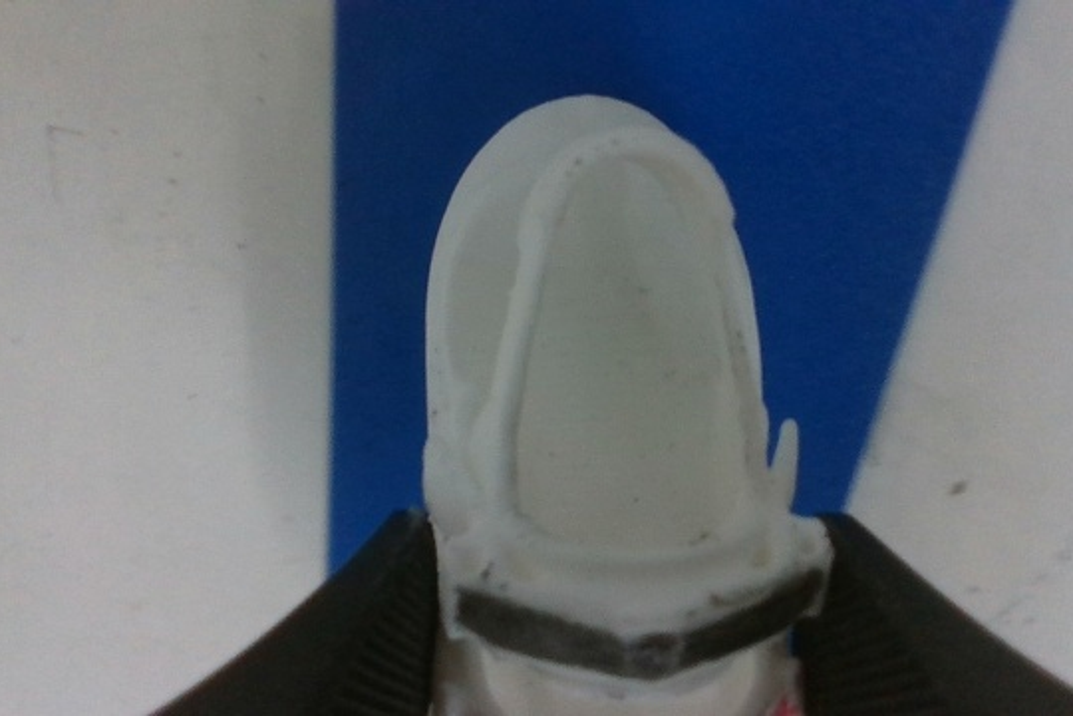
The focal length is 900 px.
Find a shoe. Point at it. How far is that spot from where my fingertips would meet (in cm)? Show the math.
Where the fingertips would meet: at (606, 605), depth ≈ 11.9 cm
Shoe: at (632, 565), depth ≈ 11.3 cm
Forward = object depth - fingertip depth = 11.3 - 11.9 = -0.6 cm
Right of the fingertips ≈ 0.3 cm
Down from the fingertips ≈ -0.7 cm
Straight-line distance = sqrt(forward^2 + right^2 + down^2) = sqrt((-0.6)^2 + 0.3^2 + (-0.7)^2) = 1.0 cm
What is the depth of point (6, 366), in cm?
18.8
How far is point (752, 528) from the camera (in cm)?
11.5
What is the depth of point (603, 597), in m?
0.110
